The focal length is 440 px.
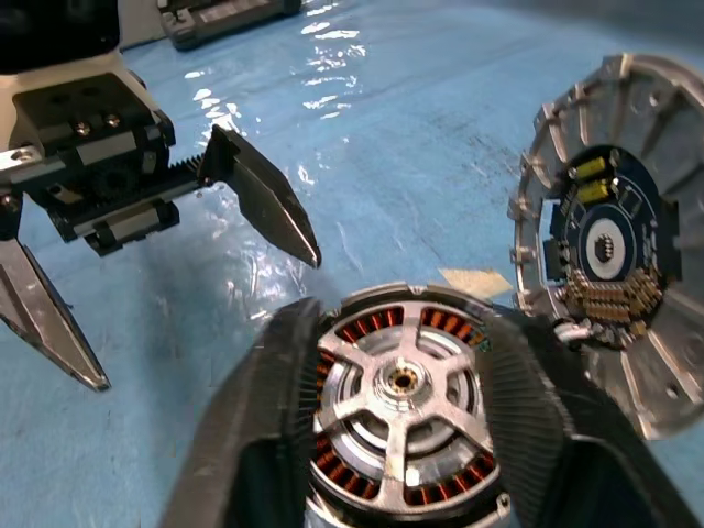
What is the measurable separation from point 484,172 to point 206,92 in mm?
347

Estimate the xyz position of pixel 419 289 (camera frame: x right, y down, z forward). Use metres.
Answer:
(0.031, 0.009, 0.180)

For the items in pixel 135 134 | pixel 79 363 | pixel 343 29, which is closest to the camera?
pixel 79 363

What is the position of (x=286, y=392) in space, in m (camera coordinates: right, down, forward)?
(-0.009, 0.019, 0.067)

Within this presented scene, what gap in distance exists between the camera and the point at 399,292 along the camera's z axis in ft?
0.590

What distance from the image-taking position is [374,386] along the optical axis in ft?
0.495

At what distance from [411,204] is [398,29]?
347mm

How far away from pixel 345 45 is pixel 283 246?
0.422 m

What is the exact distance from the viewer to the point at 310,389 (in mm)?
75

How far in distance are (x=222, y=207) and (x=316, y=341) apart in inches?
9.67

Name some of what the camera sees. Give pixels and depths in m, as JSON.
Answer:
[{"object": "finned silver lid", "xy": [616, 238], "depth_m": 0.111}]

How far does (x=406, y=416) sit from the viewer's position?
0.142 m

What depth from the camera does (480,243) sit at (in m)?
0.238

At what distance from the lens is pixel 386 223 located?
263 mm

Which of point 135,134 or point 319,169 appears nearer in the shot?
point 135,134

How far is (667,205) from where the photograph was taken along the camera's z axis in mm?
92

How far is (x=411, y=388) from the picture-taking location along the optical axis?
0.148 m

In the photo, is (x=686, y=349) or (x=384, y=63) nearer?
(x=686, y=349)
